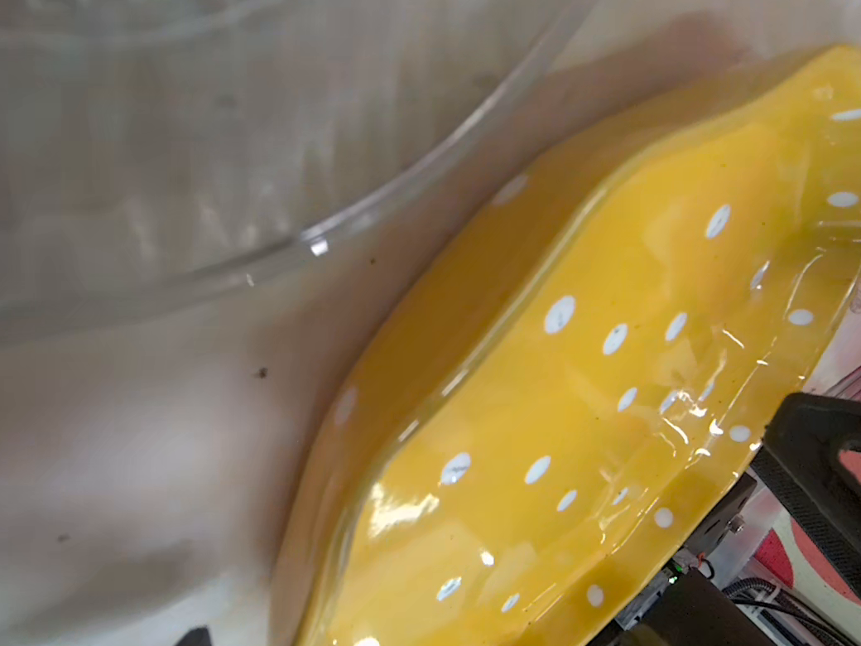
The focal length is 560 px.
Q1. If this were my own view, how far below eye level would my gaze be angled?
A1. 40°

